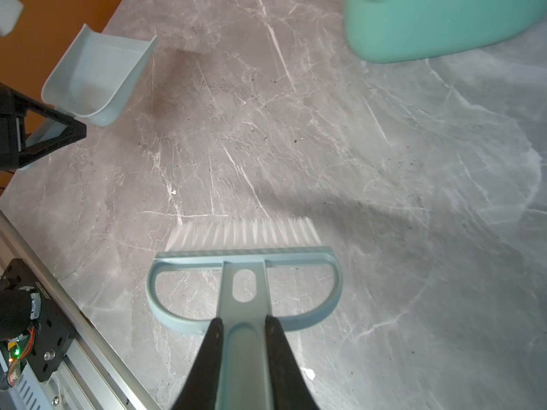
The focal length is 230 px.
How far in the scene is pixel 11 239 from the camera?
1.190 feet

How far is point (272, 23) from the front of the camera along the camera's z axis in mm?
341

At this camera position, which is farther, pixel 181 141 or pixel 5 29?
pixel 181 141

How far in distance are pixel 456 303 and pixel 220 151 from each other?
0.917 feet

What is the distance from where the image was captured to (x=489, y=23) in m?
0.232

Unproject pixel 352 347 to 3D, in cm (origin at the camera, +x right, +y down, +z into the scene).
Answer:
(6.8, 11.9, 21.9)

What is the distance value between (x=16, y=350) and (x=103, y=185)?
255 mm

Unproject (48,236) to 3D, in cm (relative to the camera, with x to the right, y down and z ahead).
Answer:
(-38.1, 5.0, 34.5)

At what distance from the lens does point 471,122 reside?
24.6 cm

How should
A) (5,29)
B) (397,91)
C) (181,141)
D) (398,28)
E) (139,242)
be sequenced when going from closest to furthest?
(5,29) → (398,28) → (397,91) → (139,242) → (181,141)

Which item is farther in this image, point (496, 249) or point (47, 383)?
point (47, 383)

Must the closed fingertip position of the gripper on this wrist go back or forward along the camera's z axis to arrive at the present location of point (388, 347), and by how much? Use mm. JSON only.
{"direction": "forward", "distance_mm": 120}

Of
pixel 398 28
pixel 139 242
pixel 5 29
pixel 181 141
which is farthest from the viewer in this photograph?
pixel 181 141

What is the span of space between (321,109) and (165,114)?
241 millimetres

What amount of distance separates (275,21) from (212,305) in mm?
380

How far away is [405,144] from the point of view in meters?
0.254

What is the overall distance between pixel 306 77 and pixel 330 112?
60 millimetres

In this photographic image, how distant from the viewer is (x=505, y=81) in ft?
0.816

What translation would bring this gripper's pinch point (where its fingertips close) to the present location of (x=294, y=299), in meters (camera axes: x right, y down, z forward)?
(0.033, 0.041, 0.145)

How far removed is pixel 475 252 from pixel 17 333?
545mm

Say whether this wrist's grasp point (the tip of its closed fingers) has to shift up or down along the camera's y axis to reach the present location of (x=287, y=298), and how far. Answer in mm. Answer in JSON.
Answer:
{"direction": "down", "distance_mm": 41}

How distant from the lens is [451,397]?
0.199 metres

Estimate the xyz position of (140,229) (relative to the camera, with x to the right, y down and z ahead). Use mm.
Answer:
(-188, 32, 304)

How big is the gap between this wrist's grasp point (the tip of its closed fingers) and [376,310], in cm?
17.0

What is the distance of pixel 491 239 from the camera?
0.720 ft

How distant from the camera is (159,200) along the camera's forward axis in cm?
30.9

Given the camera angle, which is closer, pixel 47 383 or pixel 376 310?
pixel 376 310
